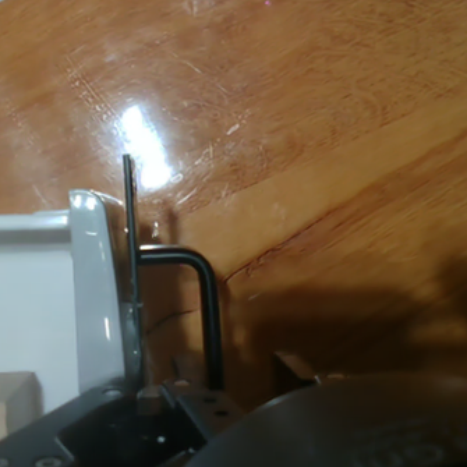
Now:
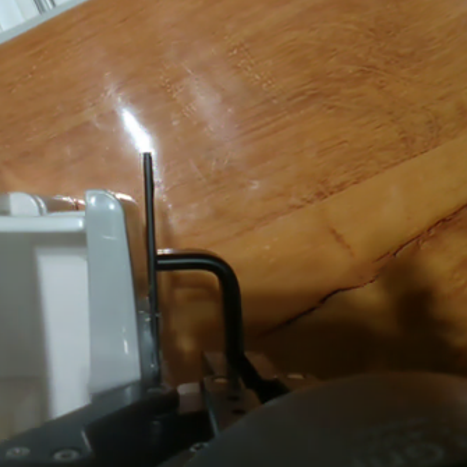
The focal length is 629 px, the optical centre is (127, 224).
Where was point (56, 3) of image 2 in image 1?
out of view
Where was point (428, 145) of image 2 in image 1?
[259, 177]
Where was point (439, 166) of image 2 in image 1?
[269, 197]
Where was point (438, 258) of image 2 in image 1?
[267, 286]
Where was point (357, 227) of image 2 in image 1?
hidden
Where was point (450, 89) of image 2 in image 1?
[281, 123]
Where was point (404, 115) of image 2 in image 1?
[237, 147]
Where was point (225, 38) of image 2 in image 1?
[68, 69]
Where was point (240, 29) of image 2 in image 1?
[82, 62]
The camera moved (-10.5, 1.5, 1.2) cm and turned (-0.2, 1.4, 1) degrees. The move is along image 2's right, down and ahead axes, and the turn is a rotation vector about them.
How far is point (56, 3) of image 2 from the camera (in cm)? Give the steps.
In image 1: out of view, so can't triangulate
Estimated depth ≈ 37.9 cm
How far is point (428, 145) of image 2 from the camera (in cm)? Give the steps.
In image 1: (259, 177)
Lens distortion: small
With the camera's turn undone = (259, 177) rotated by (0.2, -1.4, -1) degrees = (242, 173)
Shift in x = 242 − 428 = -186 px
Pixels from centre = 242 − 127 = 115 px
Depth = (focal length × move right − pixels from centre × move ahead) / shift = (629 × (-10.5) − 115 × 1.2) / (-186) = (-6604.5 − 138) / (-186) = -6742.5 / (-186) = 36.2 cm
